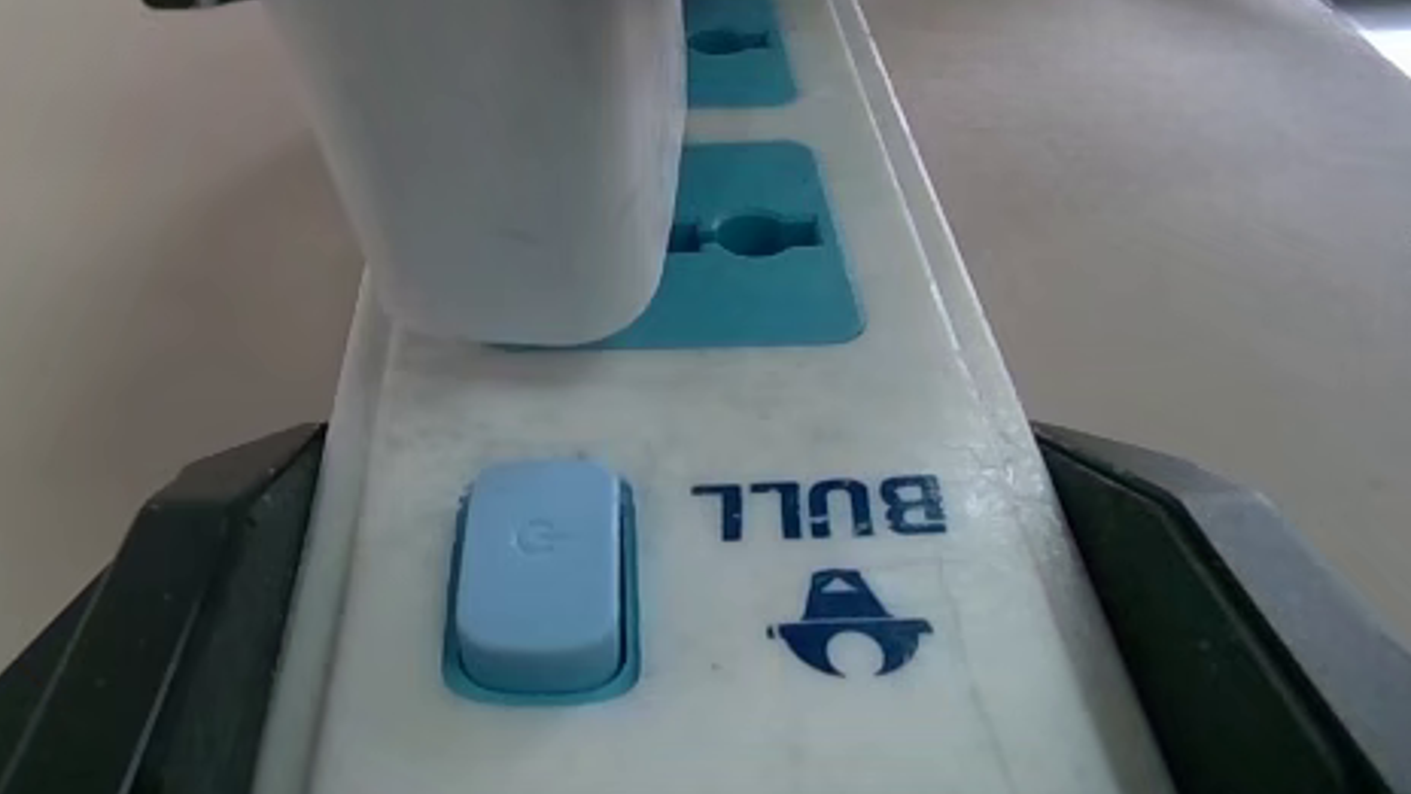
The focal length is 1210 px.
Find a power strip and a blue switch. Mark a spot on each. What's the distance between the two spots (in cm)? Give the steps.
Power strip: at (868, 774), depth ≈ 7.2 cm
Blue switch: at (542, 616), depth ≈ 7.7 cm
Difference in the image plane ≈ 2.1 cm
Depth difference = 7.7 - 7.2 = 0.5 cm
Straight-line distance = sqrt(difference in the image plane^2 + depth difference^2) = sqrt(2.1^2 + 0.5^2) = 2.2 cm
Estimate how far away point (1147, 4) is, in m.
0.214
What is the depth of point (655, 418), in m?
0.095
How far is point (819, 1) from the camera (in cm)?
14.5
